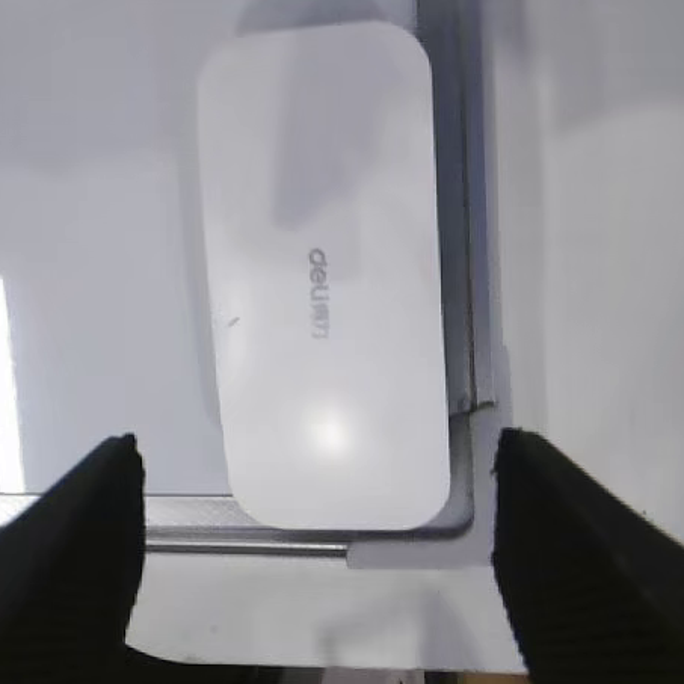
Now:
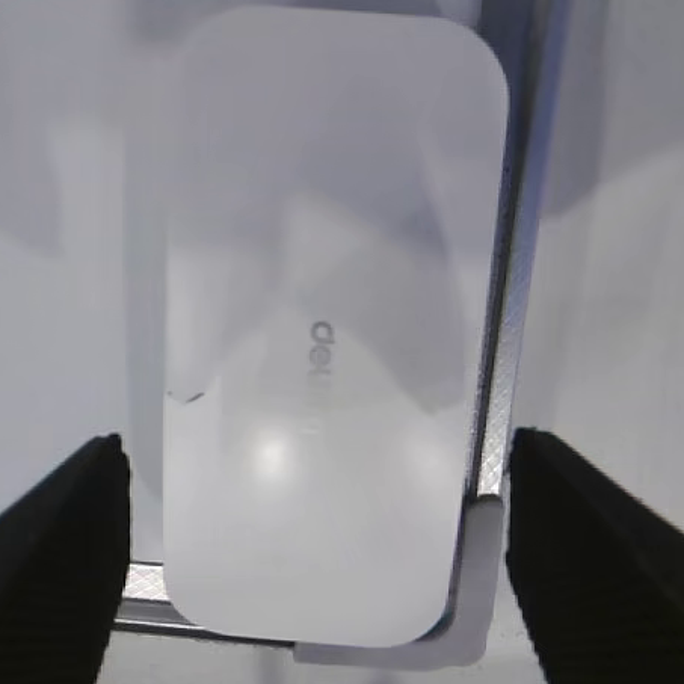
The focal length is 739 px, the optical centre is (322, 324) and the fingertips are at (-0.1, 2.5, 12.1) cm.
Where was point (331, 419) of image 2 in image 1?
[335, 328]
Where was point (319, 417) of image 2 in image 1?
[325, 327]
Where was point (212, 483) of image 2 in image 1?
[254, 390]
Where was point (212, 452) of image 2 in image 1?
[251, 365]
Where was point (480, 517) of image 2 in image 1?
[482, 421]
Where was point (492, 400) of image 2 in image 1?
[475, 320]
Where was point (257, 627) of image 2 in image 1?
[307, 519]
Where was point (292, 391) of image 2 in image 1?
[301, 308]
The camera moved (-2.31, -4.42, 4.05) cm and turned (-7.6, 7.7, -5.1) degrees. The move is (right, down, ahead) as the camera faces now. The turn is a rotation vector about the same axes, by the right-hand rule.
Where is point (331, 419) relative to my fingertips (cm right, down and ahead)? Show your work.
Match in image 1: (335, 328)
Lens distortion: small
Corrected for the turn = (335, 328) rotated by (7.6, -7.7, 5.1) degrees = (239, 226)
Disparity in y = 226 − 419 = -193 px
Pixels from centre = 226 − 324 = -98 px
Depth = (focal length × move down − pixels from centre × move ahead) / disparity = (739 × (-4.42) − (-98) × 4.05) / (-193) = (-3266.38 − (-396.9)) / (-193) = -2869.48 / (-193) = 14.9 cm
Right of the camera = (x − centre x) × depth / focal length = (331 − 322) × 14.9 / 739 = 0.2 cm
Down from the camera = (y − centre y) × depth / focal length = (419 − 324) × 14.9 / 739 = 1.9 cm
Offset = (right, down, depth) − fingertips = (0.2, 1.9, 14.9) − (-0.1, 2.5, 12.1) = (0.3, -0.6, 2.8) cm
Between the fingers? no
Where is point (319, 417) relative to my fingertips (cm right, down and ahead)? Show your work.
Match in image 1: (325, 327)
Lens distortion: small
Corrected for the turn = (325, 327) rotated by (7.6, -7.7, 5.1) degrees = (229, 224)
Disparity in y = 224 − 417 = -193 px
Pixels from centre = 224 − 324 = -100 px
Depth = (focal length × move down − pixels from centre × move ahead) / disparity = (739 × (-4.42) − (-100) × 4.05) / (-193) = (-3266.38 − (-405)) / (-193) = -2861.38 / (-193) = 14.8 cm
Right of the camera = (x − centre x) × depth / focal length = (319 − 322) × 14.8 / 739 = -0.1 cm
Down from the camera = (y − centre y) × depth / focal length = (417 − 324) × 14.8 / 739 = 1.9 cm
Offset = (right, down, depth) − fingertips = (-0.1, 1.9, 14.8) − (-0.1, 2.5, 12.1) = (0.0, -0.6, 2.7) cm
Between the fingers? no
